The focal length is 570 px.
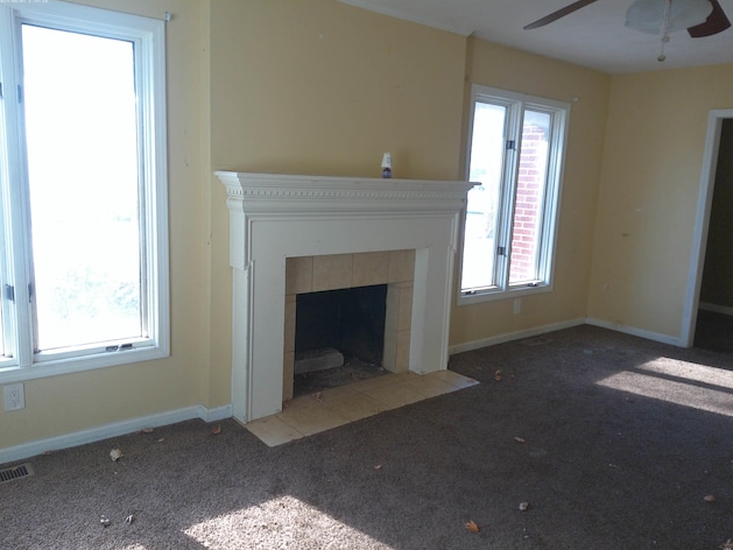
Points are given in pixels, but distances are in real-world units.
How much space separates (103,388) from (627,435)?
2.81m

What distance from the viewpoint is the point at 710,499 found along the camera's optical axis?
2562 millimetres

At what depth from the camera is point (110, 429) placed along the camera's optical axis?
289 centimetres

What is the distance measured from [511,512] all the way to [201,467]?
140 cm

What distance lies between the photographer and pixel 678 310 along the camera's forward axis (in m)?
5.01

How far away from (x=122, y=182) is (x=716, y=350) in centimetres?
481

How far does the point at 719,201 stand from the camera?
6.27m

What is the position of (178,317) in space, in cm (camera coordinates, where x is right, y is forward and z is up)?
(-99, 303, -22)

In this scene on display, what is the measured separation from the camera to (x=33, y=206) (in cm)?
262

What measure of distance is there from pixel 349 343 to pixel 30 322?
2133 mm

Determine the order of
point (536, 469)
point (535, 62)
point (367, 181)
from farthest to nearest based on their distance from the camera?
point (535, 62) > point (367, 181) > point (536, 469)

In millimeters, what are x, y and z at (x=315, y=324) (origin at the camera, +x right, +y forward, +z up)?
(-357, 3995, -345)

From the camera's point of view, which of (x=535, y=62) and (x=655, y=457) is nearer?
(x=655, y=457)

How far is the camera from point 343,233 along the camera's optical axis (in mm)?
3351

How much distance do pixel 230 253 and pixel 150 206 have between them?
0.46m

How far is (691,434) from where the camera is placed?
3.24 meters

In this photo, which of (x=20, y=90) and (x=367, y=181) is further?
(x=367, y=181)

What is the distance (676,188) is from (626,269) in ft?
2.77

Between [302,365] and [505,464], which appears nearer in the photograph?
[505,464]

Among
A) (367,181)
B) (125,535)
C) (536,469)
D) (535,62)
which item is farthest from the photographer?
(535,62)

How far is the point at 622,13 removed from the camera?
11.1ft

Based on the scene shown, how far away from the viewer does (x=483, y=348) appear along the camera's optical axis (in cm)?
468

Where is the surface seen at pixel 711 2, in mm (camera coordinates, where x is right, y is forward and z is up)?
(1257, 2084, 992)
